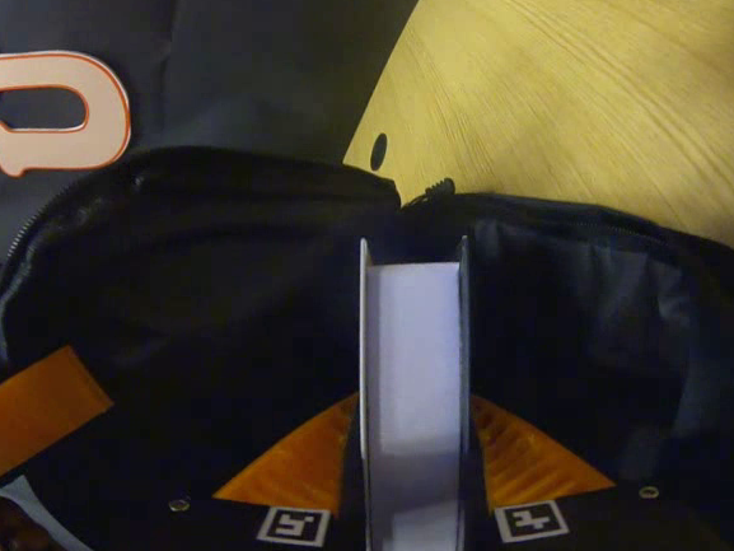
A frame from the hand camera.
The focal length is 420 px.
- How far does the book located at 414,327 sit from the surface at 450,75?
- 327 mm
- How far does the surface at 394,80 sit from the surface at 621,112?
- 402 mm
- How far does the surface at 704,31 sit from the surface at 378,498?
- 262 mm
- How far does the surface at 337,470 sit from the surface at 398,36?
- 601 mm
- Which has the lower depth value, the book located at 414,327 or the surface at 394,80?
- The book located at 414,327
